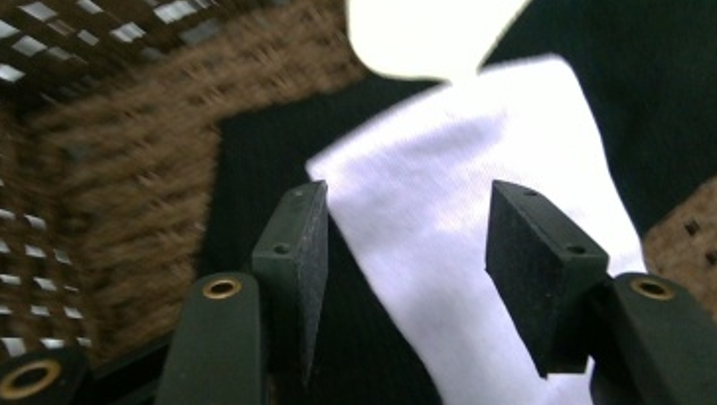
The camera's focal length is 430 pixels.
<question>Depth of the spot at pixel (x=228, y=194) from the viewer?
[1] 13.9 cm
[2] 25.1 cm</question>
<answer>1</answer>
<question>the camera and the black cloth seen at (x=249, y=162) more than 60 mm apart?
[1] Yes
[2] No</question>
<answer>1</answer>
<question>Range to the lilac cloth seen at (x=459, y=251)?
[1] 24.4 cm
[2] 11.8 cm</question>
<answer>2</answer>
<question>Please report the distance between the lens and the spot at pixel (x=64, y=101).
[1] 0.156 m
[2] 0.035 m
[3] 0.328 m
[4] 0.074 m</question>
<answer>1</answer>
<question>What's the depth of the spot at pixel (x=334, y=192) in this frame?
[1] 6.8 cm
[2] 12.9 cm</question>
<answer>2</answer>
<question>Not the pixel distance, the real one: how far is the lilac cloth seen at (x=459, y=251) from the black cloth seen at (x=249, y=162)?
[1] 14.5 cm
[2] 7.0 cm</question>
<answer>2</answer>
